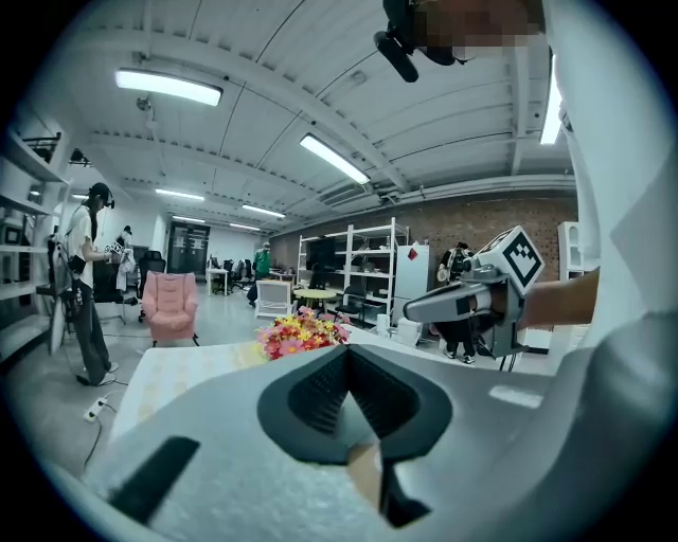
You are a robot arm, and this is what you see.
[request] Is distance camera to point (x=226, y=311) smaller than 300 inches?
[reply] Yes.
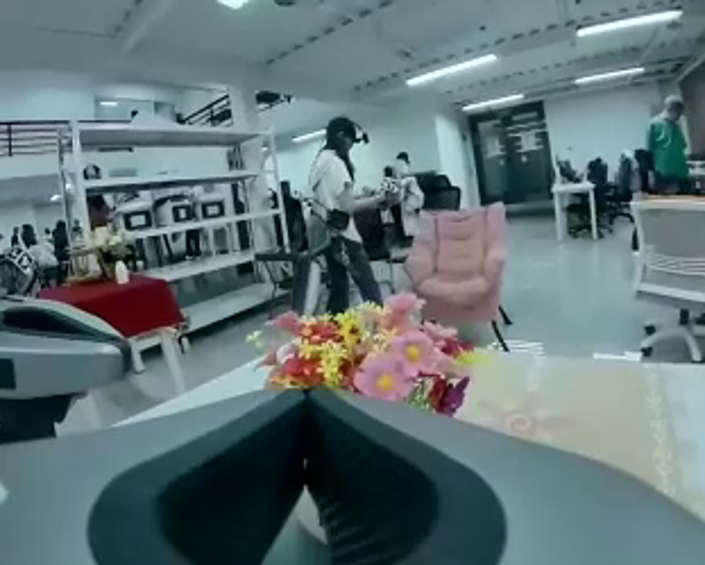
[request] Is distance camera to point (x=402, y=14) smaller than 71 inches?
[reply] No.
